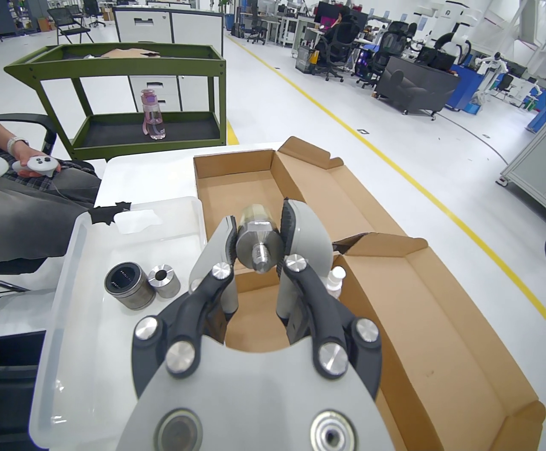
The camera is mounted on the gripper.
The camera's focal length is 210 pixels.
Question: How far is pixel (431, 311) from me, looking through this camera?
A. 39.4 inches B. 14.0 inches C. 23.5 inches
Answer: B. 14.0 inches

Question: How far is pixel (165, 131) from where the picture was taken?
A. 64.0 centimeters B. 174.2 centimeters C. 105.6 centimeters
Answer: C. 105.6 centimeters

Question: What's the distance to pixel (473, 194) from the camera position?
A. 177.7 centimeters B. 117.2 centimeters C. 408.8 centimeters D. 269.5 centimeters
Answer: A. 177.7 centimeters

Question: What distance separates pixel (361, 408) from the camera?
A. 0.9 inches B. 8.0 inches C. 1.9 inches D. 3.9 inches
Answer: C. 1.9 inches

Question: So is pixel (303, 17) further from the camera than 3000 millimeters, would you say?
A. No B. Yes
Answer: B. Yes

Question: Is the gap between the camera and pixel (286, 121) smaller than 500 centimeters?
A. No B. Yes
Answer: B. Yes

